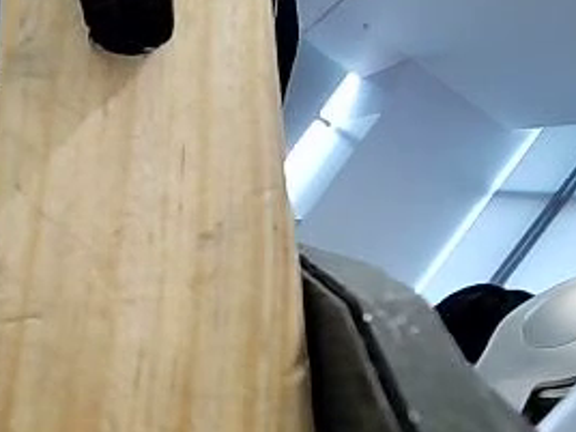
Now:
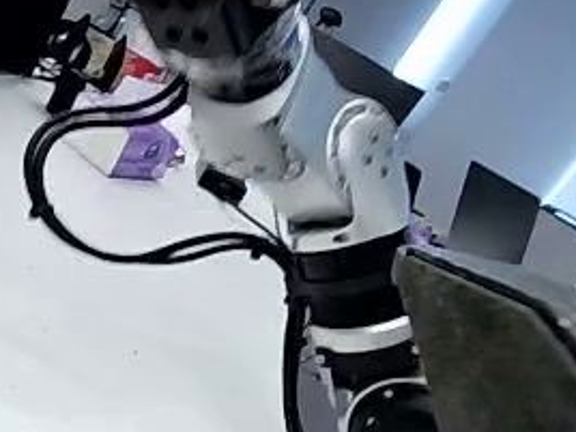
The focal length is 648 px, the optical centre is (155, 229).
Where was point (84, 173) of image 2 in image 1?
out of view
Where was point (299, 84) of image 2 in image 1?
moved
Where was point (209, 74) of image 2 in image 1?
moved
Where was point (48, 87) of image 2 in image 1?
out of view
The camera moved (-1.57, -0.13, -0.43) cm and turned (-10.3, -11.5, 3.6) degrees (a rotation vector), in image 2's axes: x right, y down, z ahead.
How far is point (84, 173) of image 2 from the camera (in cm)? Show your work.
Match in image 1: out of view, so can't triangulate
Estimated depth ≈ 73.7 cm
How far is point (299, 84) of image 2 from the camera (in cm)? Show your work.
Match in image 1: it moved, so can't triangulate
Estimated depth ≈ 27.7 cm
